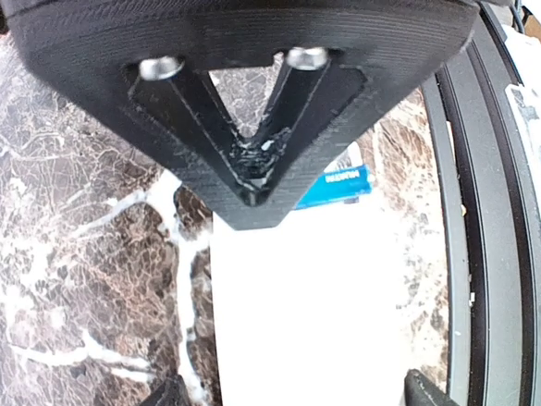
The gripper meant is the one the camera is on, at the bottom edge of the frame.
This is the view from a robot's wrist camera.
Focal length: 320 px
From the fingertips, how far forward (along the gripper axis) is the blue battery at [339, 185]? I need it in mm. 33
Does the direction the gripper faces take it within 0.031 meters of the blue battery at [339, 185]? No
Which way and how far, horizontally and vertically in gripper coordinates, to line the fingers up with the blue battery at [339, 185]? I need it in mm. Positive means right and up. (14, 57)
